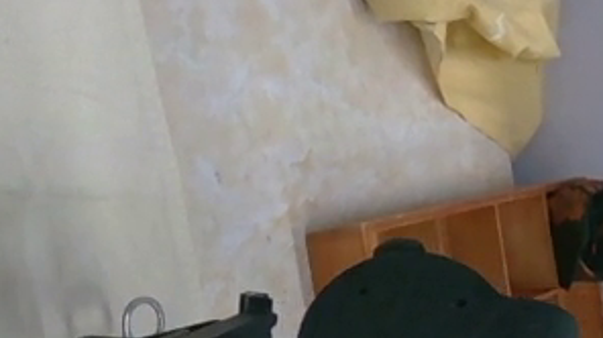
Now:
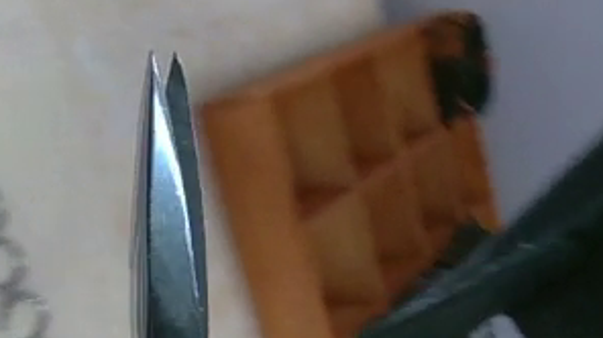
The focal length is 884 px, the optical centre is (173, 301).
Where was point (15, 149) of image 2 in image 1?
[131, 245]
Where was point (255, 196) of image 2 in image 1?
hidden
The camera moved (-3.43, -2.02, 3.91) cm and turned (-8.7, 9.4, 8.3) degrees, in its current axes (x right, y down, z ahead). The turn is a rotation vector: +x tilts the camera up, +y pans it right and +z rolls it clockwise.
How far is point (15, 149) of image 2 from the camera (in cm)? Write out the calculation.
Same point in image 1: (131, 245)
Lens distortion: small
Without the rotation = (131, 245) rotated by (8.7, -9.4, -8.3) degrees = (-37, 123)
Shift in x = -37 - 15 = -52 px
Pixels from centre = -37 - 173 = -210 px
Depth = (focal length * move right - pixels from centre * move ahead) / shift = (884 * (-3.43) - (-210) * 3.91) / (-52) = (-3032.12 - (-821.1)) / (-52) = -2211.02 / (-52) = 42.5 cm
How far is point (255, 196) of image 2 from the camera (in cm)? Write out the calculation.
Same point in image 1: hidden, so can't triangulate
Depth by eye ≈ 54.7 cm
